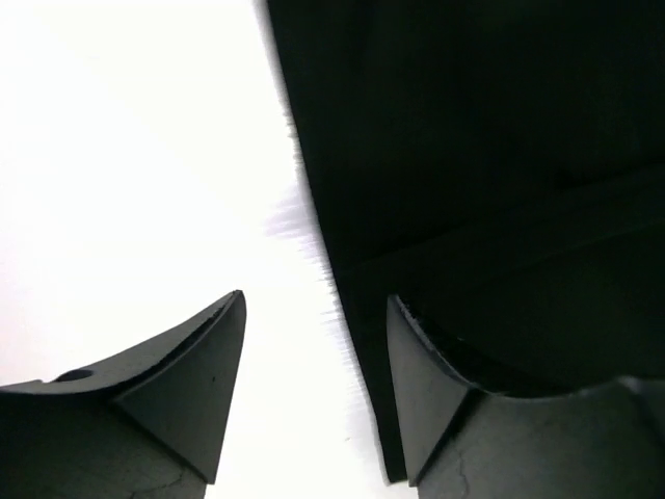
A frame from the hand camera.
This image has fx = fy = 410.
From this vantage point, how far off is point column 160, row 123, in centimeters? Around 19.2 centimeters
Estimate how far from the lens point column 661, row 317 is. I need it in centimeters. Around 18.8 centimeters
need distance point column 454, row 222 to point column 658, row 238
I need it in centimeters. Around 8.8 centimeters
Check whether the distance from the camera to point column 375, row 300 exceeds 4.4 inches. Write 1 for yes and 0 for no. 1
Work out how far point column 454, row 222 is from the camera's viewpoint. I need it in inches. Around 7.4 inches
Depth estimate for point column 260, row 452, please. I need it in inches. Around 9.8 inches
